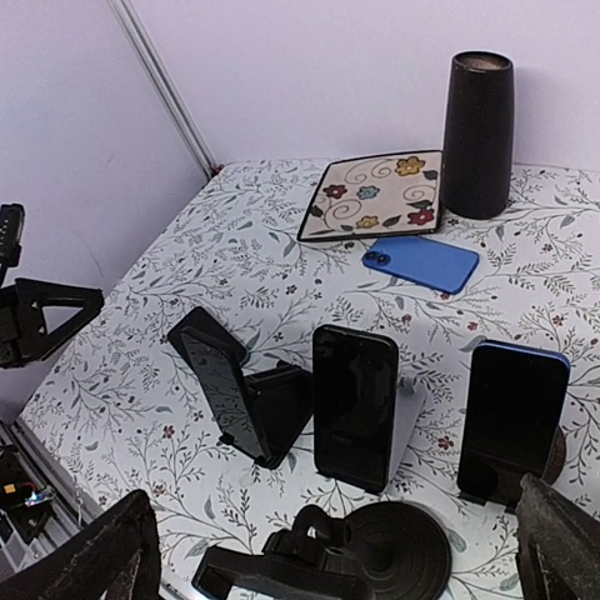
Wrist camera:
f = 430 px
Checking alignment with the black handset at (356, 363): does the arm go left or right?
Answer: Right, as far as I can tell.
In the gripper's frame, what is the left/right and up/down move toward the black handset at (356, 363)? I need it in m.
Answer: It's 0.019 metres to the right and 0.092 metres down.
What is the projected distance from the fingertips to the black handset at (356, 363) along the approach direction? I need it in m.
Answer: 0.204 metres along the approach axis.
